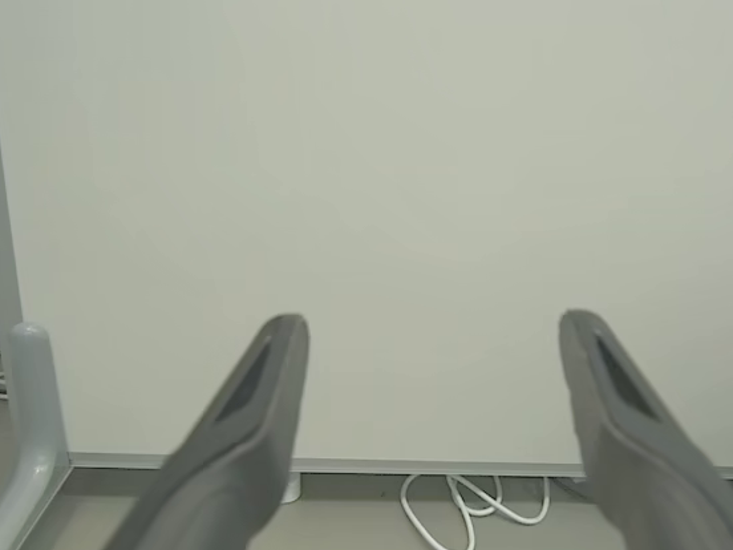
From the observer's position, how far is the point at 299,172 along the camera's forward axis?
0.668m

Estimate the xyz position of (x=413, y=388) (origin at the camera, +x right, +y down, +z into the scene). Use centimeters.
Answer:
(5.8, 13.4, 76.4)

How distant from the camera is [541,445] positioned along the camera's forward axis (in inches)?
31.19

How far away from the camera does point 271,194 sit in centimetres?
67.8

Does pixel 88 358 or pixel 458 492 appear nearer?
pixel 88 358

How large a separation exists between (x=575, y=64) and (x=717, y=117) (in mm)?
164

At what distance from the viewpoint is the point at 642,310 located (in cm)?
71.5

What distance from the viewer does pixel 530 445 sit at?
79.2cm

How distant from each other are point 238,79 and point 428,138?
189mm

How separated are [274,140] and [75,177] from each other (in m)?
0.200

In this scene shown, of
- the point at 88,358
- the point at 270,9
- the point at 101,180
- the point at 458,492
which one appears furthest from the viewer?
the point at 458,492

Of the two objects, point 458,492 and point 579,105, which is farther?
point 458,492

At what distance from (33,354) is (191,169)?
278 millimetres

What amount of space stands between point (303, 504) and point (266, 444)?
81.1cm

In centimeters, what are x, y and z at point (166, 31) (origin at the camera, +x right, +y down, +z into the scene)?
(-18.0, -22.4, 62.3)

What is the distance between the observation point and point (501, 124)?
0.641 m

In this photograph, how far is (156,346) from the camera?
2.462 ft

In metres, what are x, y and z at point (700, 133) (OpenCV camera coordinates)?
(0.348, -0.149, 0.635)

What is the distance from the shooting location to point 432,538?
0.792 m

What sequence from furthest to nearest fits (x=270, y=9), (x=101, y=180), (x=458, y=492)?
1. (x=458, y=492)
2. (x=101, y=180)
3. (x=270, y=9)

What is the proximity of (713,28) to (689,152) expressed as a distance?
123 millimetres

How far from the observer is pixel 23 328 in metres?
0.743

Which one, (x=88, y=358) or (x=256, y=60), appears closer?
(x=256, y=60)
